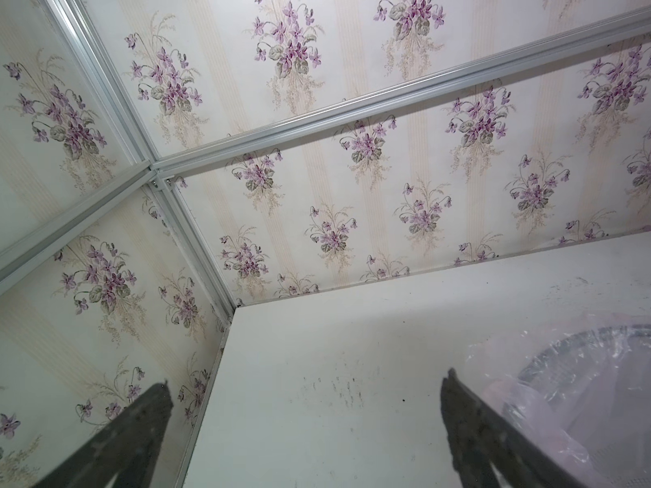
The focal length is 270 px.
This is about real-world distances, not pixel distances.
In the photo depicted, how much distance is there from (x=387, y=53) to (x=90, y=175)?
524 millimetres

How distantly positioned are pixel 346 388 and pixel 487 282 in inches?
14.34

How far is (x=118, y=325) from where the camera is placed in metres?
0.410

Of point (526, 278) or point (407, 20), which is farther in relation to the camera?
point (526, 278)

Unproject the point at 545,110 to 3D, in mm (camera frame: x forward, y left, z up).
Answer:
(542, -411, 235)

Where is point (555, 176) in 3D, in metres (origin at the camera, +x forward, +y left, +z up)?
(0.603, -0.475, 0.132)

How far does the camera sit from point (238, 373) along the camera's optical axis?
56.0 centimetres

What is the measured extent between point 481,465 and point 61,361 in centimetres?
45.4

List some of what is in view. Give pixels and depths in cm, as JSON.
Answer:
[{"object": "pink-bag-lined round bin", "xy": [580, 338], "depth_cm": 20.2}]

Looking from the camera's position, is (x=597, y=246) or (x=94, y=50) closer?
(x=94, y=50)

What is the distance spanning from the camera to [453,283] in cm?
62.3

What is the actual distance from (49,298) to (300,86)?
0.479m

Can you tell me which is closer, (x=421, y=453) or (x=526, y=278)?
(x=421, y=453)

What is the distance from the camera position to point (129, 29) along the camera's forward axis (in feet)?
1.395

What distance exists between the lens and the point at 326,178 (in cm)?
58.1

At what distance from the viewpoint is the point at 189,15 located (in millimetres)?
427

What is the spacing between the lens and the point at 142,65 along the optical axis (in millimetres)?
447

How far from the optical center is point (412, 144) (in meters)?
0.560
